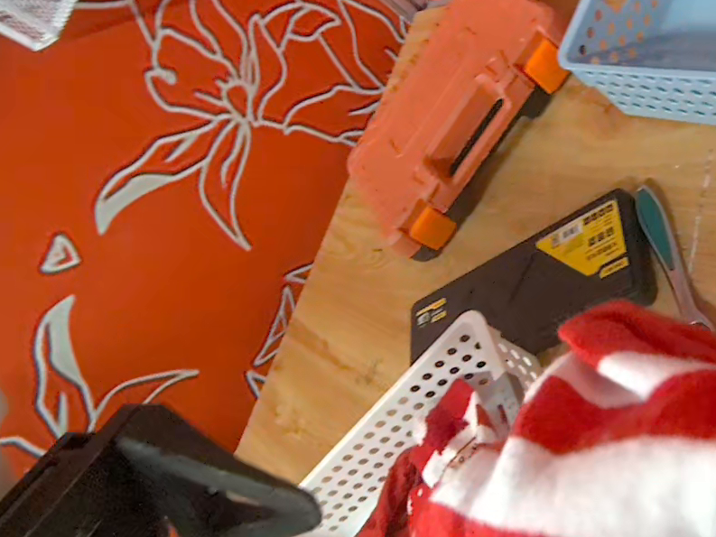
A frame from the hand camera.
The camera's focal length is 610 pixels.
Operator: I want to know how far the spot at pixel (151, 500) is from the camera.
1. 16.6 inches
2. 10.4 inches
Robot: 2
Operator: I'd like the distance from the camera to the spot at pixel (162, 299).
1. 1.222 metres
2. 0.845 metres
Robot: 2
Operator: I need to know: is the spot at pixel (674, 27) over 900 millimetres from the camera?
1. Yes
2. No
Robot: 2
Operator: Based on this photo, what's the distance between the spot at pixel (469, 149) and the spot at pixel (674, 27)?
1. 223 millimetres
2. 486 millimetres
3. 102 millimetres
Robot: 1
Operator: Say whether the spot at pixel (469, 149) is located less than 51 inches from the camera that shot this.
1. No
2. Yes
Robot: 2
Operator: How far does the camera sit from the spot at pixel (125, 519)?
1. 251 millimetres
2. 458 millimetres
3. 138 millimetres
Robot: 1
